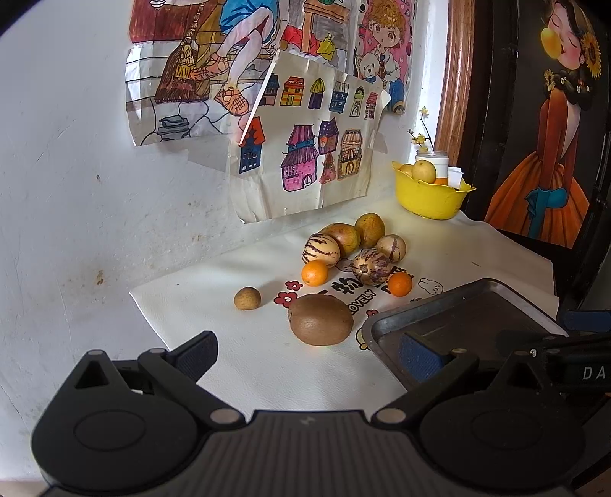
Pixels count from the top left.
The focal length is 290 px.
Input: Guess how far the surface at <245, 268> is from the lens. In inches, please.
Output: 15.3 inches
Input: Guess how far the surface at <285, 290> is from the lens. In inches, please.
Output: 14.2 inches
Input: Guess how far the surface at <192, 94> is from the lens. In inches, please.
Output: 10.7 inches
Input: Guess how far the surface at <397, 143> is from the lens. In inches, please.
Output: 26.3 inches
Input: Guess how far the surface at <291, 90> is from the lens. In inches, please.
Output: 14.2 inches
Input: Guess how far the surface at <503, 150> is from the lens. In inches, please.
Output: 30.0 inches
